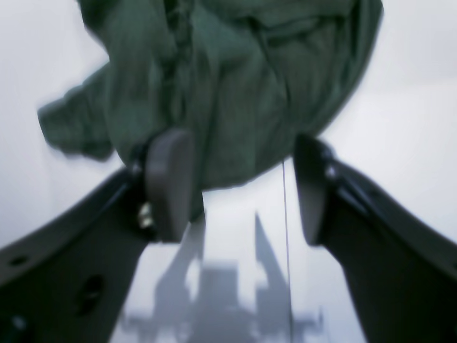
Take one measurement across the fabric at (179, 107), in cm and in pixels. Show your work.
Real span ≈ 30.4 cm
Edge pixels: (42, 107), (340, 107)
Span in the image = 340 − 42 = 298 px
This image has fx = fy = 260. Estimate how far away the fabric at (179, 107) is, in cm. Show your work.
Depth = focal length × real span / span in the image = 260 × 30.4 / 298 = 26.5 cm
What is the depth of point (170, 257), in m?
0.257
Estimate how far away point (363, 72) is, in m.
0.278
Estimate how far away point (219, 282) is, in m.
0.257
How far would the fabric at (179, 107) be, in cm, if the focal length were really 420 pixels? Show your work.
Depth = focal length × real span / span in the image = 420 × 30.4 / 298 = 42.8 cm
